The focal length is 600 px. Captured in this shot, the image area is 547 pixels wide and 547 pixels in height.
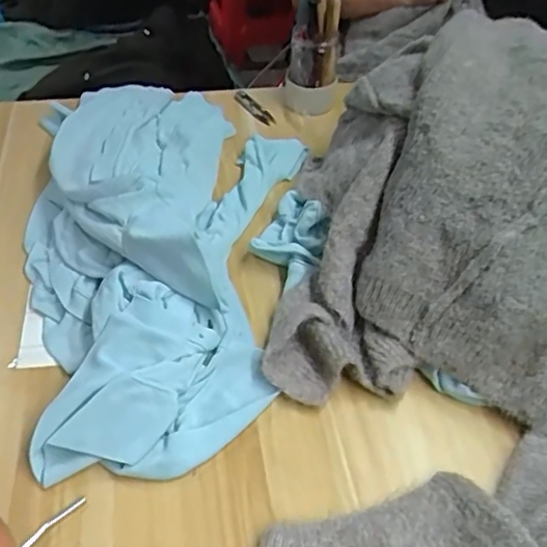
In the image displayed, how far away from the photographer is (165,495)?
0.525 m

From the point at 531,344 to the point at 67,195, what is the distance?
0.548 meters

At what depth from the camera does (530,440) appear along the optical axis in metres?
0.564

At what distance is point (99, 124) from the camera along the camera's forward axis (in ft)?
2.974

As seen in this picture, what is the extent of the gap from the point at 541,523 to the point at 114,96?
83.9cm

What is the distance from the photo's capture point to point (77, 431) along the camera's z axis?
53.2 cm

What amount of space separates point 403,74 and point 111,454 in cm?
53.3

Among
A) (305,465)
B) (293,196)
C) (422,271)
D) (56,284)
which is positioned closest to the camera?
(305,465)

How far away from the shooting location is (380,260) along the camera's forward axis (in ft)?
2.078

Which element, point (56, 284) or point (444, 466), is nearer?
point (444, 466)

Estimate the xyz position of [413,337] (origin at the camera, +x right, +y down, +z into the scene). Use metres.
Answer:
(0.142, 0.066, 0.615)

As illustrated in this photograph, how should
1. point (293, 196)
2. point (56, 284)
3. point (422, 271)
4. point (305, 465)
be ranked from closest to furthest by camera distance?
point (305, 465)
point (422, 271)
point (56, 284)
point (293, 196)

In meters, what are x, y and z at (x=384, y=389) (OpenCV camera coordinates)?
(0.111, 0.117, 0.602)

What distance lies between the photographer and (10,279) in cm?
83.1

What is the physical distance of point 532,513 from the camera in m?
0.492

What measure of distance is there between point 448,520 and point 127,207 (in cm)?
45.4

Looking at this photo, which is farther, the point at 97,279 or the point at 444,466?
the point at 97,279

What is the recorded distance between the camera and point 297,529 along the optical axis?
49.2 cm

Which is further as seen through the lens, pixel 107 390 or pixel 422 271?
pixel 422 271

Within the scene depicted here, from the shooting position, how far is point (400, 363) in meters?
0.607

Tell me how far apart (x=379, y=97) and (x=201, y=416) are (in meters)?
0.428

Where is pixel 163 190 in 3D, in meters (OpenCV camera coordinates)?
(-0.127, -0.095, 0.700)

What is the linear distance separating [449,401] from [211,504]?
26.0cm
